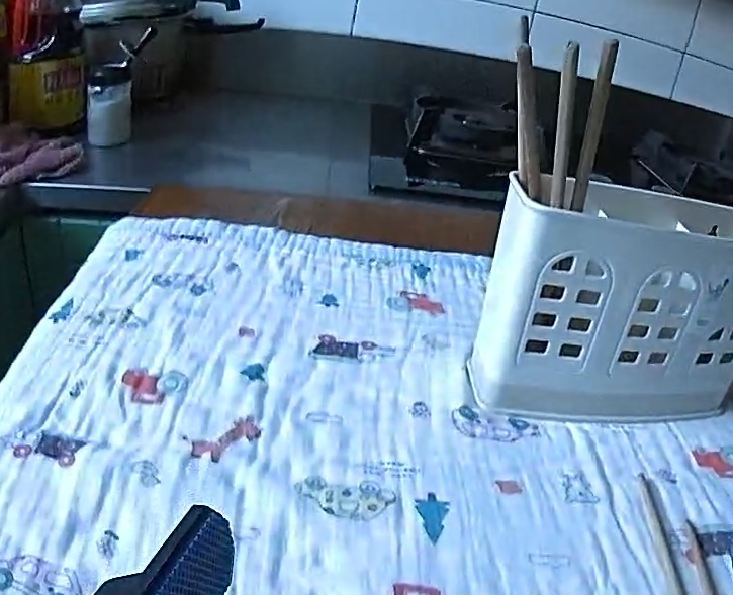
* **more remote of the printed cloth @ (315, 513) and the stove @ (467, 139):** The stove
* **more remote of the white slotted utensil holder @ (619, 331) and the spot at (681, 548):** The white slotted utensil holder @ (619, 331)
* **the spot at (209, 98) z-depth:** 103.6 centimeters
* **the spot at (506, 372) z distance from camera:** 37.7 centimeters
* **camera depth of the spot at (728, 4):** 101.6 centimeters
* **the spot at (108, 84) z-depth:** 75.7 centimeters
